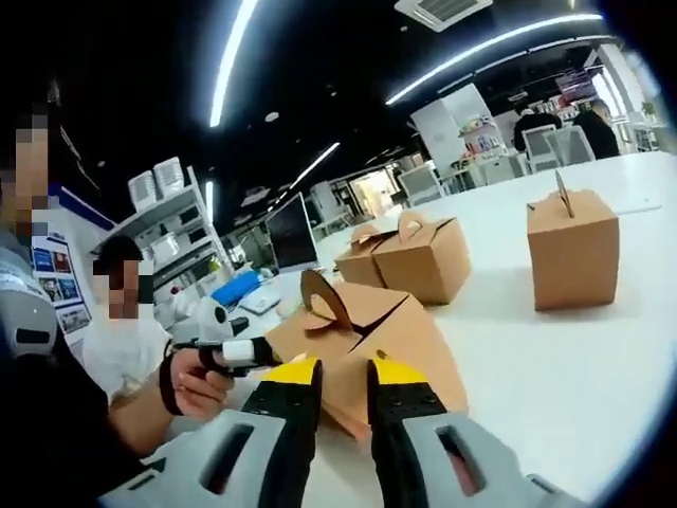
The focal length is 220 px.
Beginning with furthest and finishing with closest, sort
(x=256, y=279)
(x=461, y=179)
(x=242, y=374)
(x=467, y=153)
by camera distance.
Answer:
(x=461, y=179)
(x=467, y=153)
(x=256, y=279)
(x=242, y=374)

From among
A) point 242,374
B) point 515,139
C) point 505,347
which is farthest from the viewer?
point 515,139

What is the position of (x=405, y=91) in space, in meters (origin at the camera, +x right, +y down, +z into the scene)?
(1.148, -2.978, 3.118)

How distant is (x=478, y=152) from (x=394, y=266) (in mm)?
3790

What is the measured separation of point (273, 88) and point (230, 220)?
11.841 feet

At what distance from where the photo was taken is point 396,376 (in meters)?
0.087

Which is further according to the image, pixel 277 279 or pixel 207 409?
pixel 277 279

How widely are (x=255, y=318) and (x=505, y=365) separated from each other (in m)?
0.585

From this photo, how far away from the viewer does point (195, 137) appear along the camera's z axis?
2187 millimetres

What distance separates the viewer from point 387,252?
0.292 meters

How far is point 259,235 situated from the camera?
213.64 inches

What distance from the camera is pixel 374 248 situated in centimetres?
33.5

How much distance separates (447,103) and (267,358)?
14.643ft

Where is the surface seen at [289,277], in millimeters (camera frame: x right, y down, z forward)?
(-197, 82, 812)

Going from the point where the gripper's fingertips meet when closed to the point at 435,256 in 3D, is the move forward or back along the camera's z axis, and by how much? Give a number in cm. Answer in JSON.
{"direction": "forward", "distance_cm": 11.1}

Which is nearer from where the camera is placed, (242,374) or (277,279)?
(242,374)

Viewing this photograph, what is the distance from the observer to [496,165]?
2.236m

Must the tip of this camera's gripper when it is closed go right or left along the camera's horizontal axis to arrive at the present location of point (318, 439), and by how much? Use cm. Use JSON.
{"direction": "left", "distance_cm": 3.2}

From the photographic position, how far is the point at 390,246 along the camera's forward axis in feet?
1.007

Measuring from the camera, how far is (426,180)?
2.490 m

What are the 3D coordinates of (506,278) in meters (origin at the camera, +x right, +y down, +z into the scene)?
(0.210, 0.030, 0.228)

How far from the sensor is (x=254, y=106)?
7.558 ft

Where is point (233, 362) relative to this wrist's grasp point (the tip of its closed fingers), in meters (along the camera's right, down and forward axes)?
(-0.115, 0.046, 0.048)

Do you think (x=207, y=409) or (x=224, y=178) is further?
(x=224, y=178)

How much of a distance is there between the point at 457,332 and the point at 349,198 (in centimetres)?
521.3

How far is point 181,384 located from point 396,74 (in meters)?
4.092

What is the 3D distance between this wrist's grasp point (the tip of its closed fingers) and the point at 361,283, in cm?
23.6
